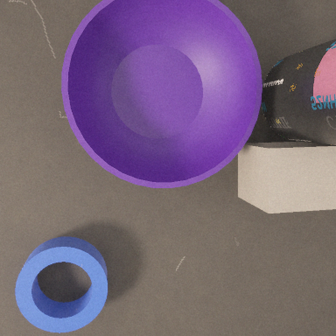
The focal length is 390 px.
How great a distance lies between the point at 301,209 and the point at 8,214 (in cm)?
16.0

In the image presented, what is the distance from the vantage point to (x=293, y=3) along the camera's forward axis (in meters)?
0.23

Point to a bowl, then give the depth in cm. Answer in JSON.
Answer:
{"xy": [161, 89], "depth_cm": 22.2}

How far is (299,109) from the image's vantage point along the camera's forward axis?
0.19 metres

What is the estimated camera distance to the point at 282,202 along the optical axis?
0.651 feet

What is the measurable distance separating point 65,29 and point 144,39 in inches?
1.73

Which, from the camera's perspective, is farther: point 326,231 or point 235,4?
point 326,231

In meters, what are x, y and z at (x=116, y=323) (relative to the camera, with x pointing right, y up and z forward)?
(-0.031, -0.095, 0.238)

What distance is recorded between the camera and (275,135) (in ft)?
0.79

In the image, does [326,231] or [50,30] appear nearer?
[50,30]

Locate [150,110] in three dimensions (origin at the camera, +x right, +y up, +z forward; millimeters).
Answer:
(-10, 33, 223)

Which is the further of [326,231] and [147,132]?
[326,231]

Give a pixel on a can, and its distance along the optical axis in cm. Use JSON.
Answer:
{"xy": [335, 91], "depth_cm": 15.9}

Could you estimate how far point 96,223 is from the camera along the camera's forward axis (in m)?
0.23

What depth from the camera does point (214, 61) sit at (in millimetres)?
218

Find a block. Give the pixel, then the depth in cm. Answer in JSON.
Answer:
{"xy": [308, 176], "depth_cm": 19.9}

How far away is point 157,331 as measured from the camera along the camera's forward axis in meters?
0.24

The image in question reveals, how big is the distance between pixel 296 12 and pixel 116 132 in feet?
0.43

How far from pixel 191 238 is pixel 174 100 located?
84 millimetres

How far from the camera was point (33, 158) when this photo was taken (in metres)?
0.22
